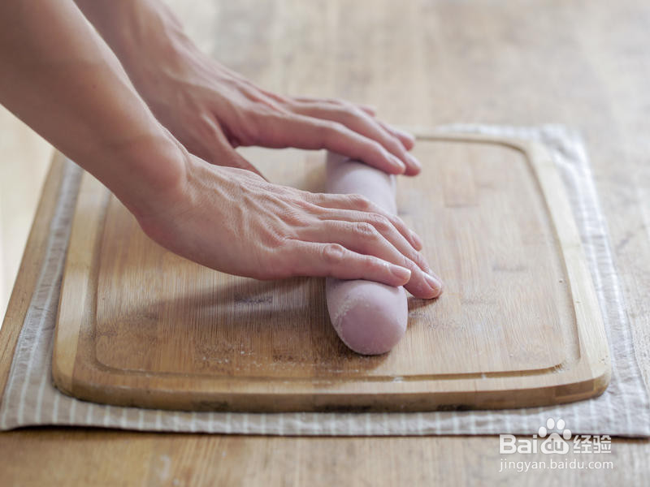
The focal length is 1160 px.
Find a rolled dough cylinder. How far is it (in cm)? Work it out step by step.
Location: (361, 297)
Edge pixels: (356, 162), (370, 354)
Span in pixels = √((370 - 356)² + (354 - 162)²) = 193 px
True span ≈ 10.8 cm
Distance = focal length · true span / span in pixels = 1160 · 10.8 / 193 = 64.9 cm
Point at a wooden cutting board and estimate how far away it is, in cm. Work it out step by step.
Location: (288, 327)
Edge pixels: (57, 331), (589, 278)
Span in pixels = √((589 - 57)² + (331 - 278)²) = 535 px
True span ≈ 31.6 cm
Distance = focal length · true span / span in pixels = 1160 · 31.6 / 535 = 68.5 cm
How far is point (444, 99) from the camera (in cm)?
95.2
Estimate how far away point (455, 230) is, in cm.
75.5
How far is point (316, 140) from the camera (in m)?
0.771
